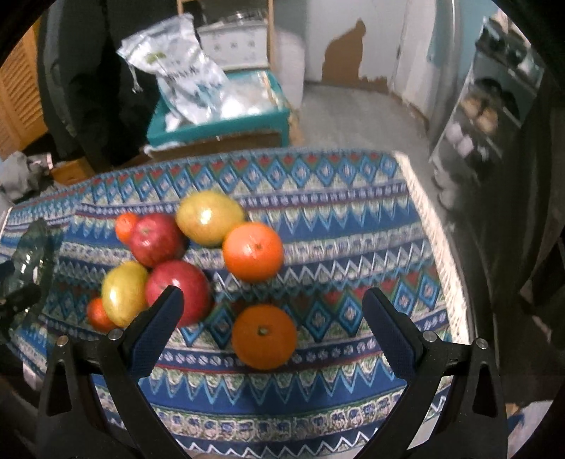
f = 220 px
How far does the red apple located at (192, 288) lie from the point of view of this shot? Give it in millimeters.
197 millimeters

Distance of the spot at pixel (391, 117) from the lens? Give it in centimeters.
113.3 centimeters

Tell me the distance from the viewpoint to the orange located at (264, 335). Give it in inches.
6.8 inches

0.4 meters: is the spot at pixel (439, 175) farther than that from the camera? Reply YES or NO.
YES

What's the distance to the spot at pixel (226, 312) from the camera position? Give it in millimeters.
234 millimeters

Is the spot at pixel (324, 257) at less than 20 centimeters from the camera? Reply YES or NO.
NO

